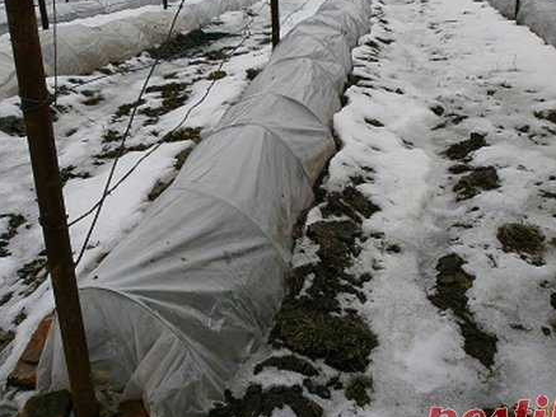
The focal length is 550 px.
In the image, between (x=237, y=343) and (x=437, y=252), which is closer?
(x=237, y=343)

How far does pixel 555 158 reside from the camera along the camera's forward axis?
546 centimetres

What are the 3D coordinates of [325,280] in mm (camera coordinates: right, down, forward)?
(343, 519, 3971)

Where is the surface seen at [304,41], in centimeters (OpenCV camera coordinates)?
(38, -237, 766)

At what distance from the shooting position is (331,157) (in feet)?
17.8

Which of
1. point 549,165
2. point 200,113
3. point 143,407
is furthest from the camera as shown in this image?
point 200,113

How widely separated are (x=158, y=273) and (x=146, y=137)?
4686 millimetres

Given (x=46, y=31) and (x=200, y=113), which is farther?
(x=46, y=31)

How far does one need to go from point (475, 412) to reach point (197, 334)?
1.58 meters

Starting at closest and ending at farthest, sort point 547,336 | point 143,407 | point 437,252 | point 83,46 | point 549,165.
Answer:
point 143,407 < point 547,336 < point 437,252 < point 549,165 < point 83,46

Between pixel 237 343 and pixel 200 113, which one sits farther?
pixel 200 113

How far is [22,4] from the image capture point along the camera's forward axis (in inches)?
84.8

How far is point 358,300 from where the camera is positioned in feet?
12.7

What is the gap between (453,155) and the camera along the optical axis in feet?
19.6

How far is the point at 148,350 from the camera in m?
2.91

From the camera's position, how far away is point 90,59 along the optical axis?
11066 millimetres

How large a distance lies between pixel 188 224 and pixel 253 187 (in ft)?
2.15

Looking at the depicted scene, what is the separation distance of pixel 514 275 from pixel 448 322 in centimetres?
68

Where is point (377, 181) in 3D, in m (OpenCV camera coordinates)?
(0.98, -0.27, 5.34)

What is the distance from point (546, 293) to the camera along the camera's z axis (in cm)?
369

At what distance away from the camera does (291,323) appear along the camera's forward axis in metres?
3.55

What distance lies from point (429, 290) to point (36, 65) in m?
2.92

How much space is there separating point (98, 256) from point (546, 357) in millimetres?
3424
